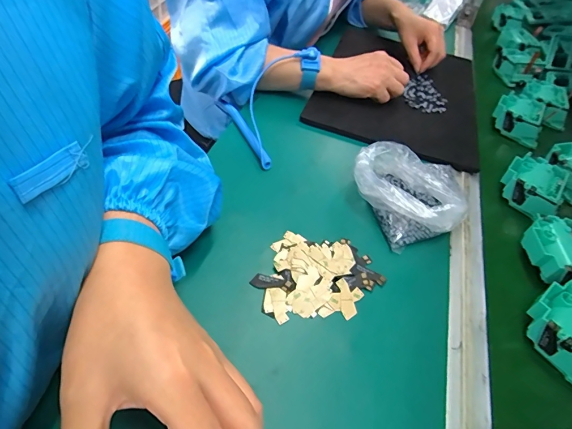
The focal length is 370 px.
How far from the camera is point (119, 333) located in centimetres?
19.8

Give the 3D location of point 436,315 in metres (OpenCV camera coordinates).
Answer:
(0.143, 0.096, 0.350)

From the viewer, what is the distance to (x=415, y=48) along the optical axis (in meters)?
0.64

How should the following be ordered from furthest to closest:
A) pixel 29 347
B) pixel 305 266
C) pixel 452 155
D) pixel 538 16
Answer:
pixel 538 16 > pixel 452 155 > pixel 305 266 > pixel 29 347

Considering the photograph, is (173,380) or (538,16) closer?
(173,380)

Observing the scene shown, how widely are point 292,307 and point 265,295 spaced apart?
27 mm

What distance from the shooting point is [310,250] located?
368 mm

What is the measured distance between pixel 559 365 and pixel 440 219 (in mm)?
162

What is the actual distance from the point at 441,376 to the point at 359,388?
0.07m

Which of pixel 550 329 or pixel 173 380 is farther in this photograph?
pixel 550 329

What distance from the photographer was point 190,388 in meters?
0.19

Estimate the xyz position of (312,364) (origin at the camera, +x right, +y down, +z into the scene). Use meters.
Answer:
(0.022, 0.124, 0.305)

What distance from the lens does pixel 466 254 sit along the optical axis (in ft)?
1.34

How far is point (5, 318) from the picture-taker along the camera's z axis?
17.8 centimetres

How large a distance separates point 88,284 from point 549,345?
375mm

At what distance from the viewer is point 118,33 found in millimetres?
237

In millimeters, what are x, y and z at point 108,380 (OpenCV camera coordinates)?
(-90, 84, 187)

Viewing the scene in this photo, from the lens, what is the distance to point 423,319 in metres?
0.35

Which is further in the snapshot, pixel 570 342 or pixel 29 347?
pixel 570 342

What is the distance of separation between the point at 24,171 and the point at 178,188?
0.13 m

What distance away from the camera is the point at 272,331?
315 millimetres

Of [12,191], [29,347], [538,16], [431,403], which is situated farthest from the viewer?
[538,16]

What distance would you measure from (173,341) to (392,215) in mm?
278
